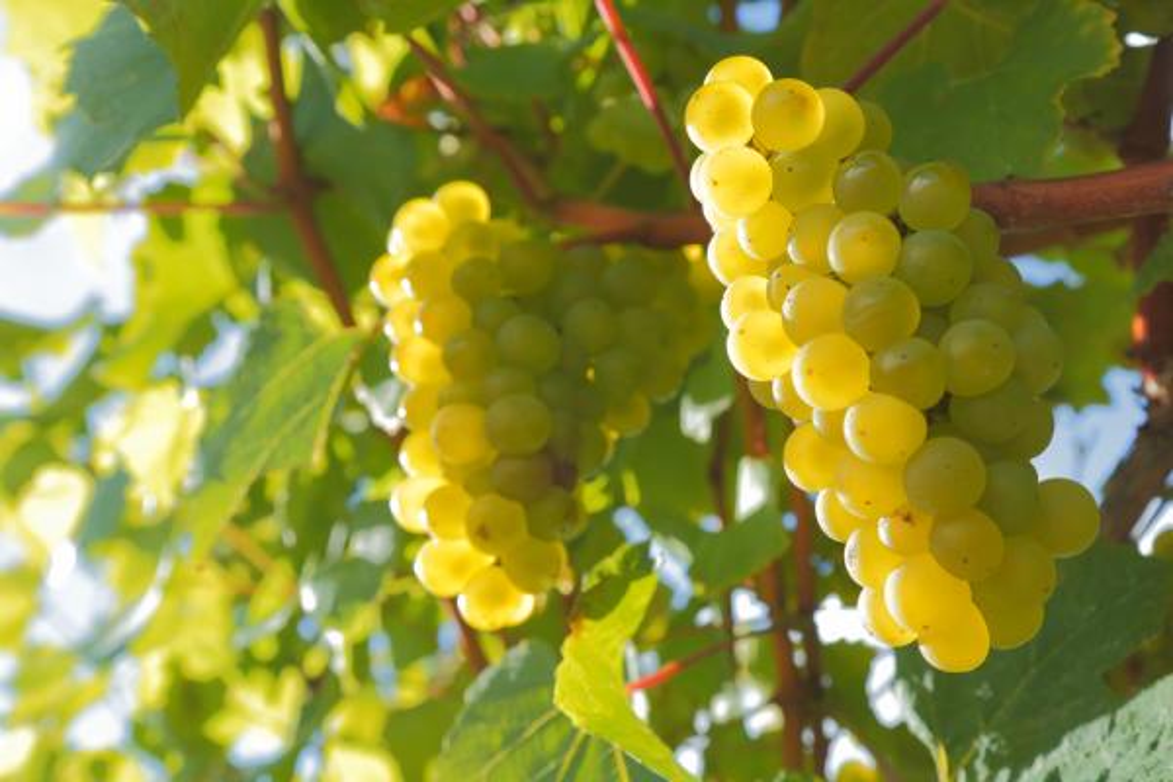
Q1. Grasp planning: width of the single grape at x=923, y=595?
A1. Roughly 17 millimeters.

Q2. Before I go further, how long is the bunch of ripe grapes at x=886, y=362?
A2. I'd say 132 millimeters.

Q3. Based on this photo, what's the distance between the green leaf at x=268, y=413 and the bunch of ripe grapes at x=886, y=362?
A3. 300 millimeters or so.

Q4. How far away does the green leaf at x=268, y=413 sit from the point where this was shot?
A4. Somewhere near 674 millimeters.

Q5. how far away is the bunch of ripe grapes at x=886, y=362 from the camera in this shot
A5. Roughly 421 millimeters.

